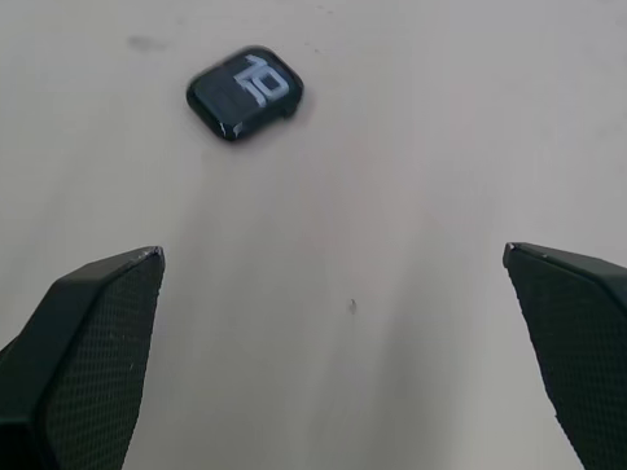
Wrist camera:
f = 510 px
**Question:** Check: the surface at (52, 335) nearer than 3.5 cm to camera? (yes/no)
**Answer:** No.

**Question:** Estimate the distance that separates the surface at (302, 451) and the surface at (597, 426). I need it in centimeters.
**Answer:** They're about 9.8 cm apart.

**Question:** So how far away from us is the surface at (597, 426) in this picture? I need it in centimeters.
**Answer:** About 7.8 cm from the camera.

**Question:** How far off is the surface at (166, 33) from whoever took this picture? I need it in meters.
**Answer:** Roughly 0.230 m from the viewpoint.

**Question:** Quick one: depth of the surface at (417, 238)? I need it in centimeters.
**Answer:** Maybe 18.8 cm.

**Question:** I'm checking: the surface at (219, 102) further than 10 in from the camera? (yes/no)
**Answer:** No.

